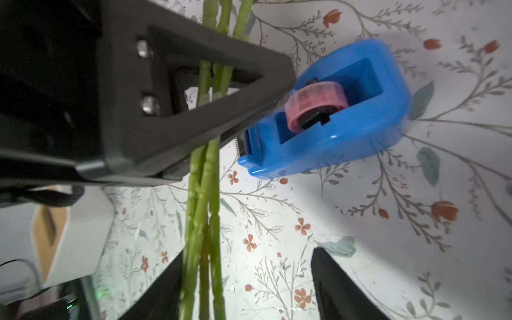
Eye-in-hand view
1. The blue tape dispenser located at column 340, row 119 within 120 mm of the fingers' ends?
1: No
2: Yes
2
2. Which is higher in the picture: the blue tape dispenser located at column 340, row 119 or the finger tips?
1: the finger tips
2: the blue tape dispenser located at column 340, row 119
2
